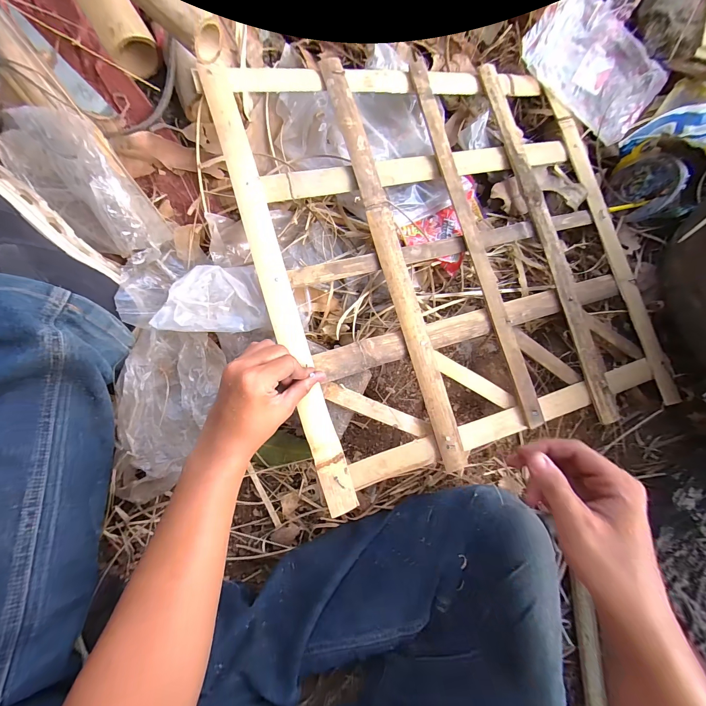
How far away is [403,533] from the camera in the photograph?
14.25 inches

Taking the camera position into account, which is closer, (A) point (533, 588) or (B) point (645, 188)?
(A) point (533, 588)

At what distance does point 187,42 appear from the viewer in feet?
0.965

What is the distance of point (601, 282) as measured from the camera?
0.461m

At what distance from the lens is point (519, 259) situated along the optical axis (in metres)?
0.445

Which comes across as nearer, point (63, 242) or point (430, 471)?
point (63, 242)

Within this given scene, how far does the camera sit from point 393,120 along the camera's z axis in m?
0.467

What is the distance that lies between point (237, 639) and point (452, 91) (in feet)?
2.548

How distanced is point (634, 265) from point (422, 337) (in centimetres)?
41.2

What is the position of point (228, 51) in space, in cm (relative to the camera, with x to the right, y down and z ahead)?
(-17.1, -41.3, 43.6)

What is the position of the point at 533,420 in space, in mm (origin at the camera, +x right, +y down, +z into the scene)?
(224, 84, 395)

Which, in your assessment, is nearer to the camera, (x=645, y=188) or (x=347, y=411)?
(x=347, y=411)

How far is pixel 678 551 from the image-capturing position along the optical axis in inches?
15.32

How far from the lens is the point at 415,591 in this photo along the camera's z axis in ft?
1.060

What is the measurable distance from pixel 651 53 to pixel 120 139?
0.784m

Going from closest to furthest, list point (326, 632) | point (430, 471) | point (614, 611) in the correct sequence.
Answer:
point (614, 611)
point (326, 632)
point (430, 471)

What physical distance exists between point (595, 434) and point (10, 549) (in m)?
0.662

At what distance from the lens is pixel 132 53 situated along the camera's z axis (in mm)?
399

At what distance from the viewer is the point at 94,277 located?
1.129ft

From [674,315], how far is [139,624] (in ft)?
2.193

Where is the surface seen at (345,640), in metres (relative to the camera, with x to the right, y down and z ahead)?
(-0.008, 0.306, 0.339)

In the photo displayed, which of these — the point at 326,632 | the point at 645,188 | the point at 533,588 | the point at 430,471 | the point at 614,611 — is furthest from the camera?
the point at 645,188

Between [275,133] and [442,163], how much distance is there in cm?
23.3
